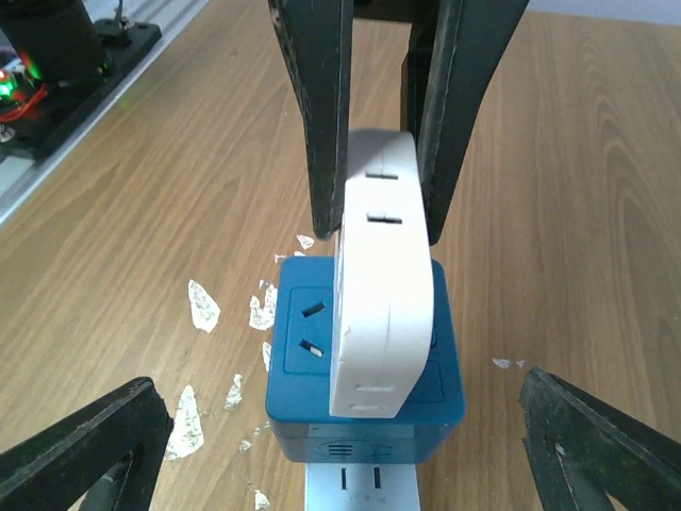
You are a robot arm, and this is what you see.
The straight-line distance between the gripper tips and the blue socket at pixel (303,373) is 3 cm.
